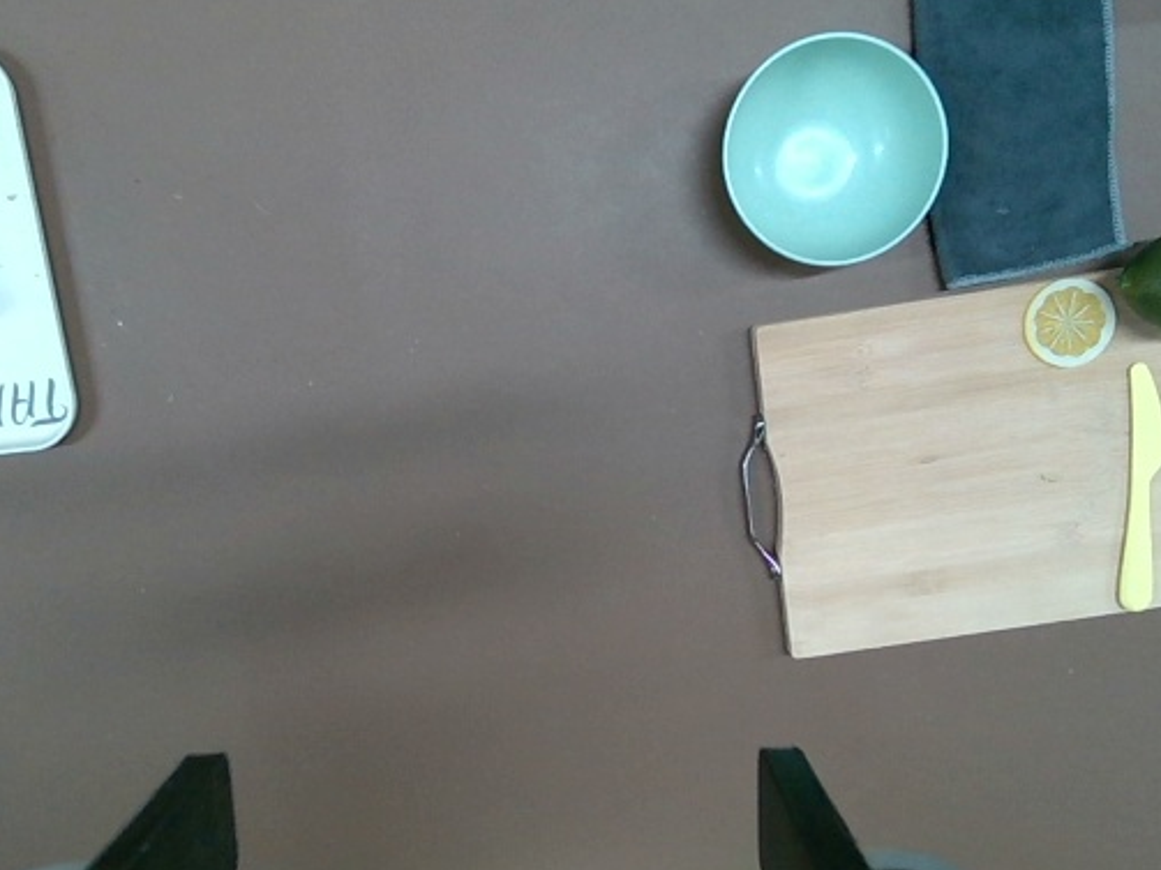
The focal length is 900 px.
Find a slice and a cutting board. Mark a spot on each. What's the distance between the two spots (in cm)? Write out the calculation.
Slice: pixel (1072, 315), depth ≈ 57.9 cm
Cutting board: pixel (949, 469), depth ≈ 60.2 cm
Difference in the image plane ≈ 12.4 cm
Depth difference = 60.2 − 57.9 = 2.3 cm
Distance = √(difference in the image plane² + depth difference²) = √(12.4² + 2.3²) = 12.6 cm
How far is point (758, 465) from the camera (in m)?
0.61
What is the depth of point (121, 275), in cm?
59.6
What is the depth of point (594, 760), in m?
0.65
